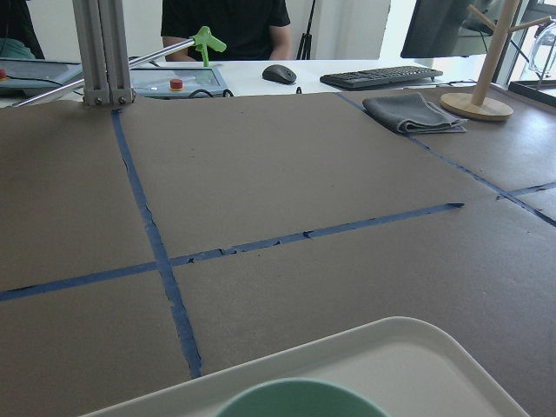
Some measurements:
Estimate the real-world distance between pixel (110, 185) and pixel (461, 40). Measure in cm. 99.9 cm
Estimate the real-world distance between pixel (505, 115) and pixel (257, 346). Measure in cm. 65.9 cm
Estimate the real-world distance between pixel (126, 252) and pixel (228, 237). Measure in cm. 8.5 cm
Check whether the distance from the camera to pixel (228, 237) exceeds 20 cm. Yes
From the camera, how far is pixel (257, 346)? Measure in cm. 26.1 cm
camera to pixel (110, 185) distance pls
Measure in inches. 16.3 in
